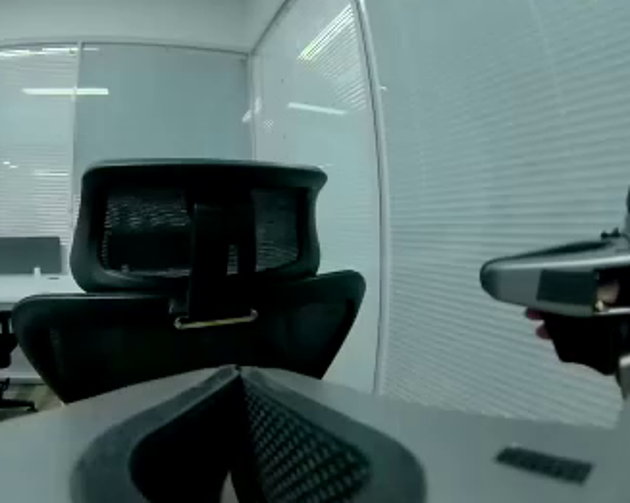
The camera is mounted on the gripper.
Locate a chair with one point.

<197, 293>

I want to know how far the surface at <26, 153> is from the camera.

1.202 m

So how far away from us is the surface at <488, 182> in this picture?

0.755 m

